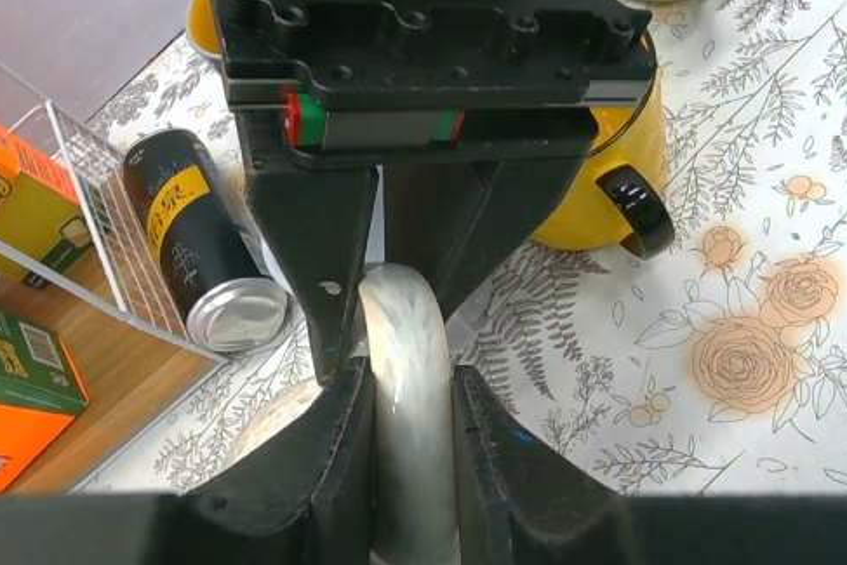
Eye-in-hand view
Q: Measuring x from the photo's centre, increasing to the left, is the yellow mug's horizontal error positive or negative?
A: Negative
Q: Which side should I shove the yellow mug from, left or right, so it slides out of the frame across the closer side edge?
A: Left
